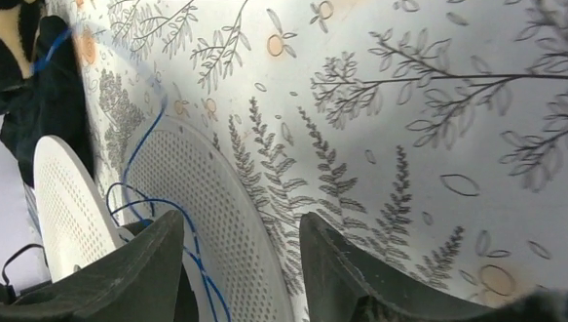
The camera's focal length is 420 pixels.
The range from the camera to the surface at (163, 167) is 10.3 in.
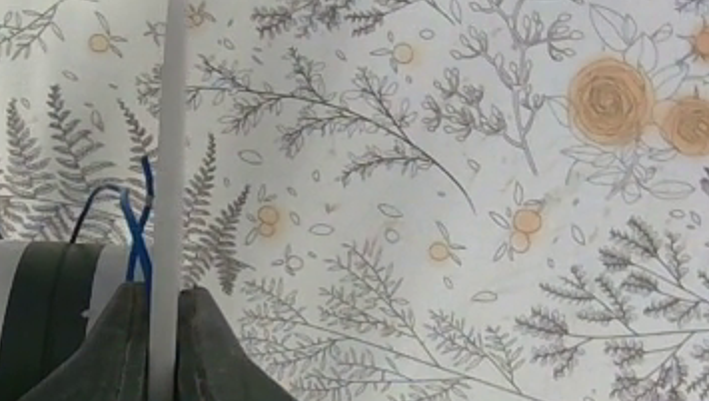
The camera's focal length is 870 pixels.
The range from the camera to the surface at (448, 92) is 15.9 in.
